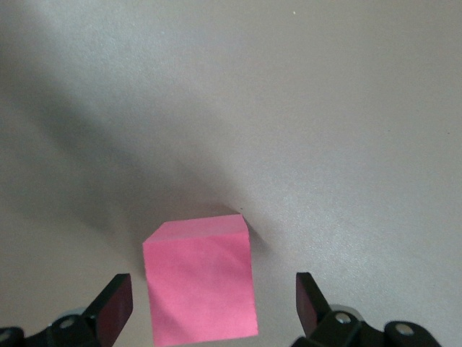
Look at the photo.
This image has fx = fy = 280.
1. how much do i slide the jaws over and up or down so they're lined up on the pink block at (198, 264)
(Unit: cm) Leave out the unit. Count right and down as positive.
[-0.8, -1.4]
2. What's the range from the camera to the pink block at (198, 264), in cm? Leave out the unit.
14.9
